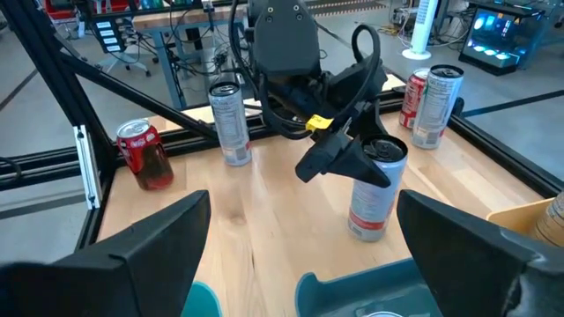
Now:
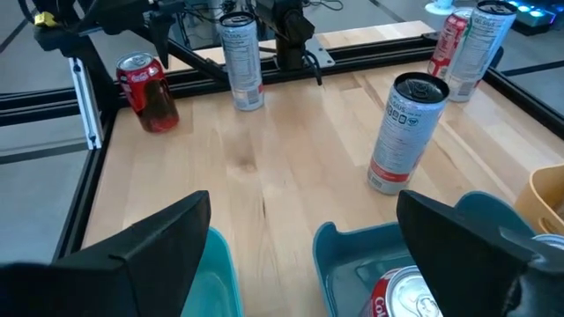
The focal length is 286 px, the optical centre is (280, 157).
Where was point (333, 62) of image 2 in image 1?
hidden
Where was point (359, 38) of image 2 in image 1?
hidden
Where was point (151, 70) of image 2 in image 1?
[148, 136]
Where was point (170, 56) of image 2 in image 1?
[164, 119]
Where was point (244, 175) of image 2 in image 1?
[234, 228]
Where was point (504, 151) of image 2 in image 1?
[471, 194]
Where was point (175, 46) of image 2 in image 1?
[169, 111]
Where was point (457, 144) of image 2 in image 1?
[429, 190]
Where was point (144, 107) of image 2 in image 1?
[140, 169]
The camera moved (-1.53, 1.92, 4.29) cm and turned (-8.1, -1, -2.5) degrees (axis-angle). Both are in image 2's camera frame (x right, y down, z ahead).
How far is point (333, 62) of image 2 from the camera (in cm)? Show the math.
Same point in image 1: hidden, so can't triangulate
Depth by eye: about 59.3 cm
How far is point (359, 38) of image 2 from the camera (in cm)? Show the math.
Same point in image 1: hidden, so can't triangulate
Depth by eye: about 71.5 cm
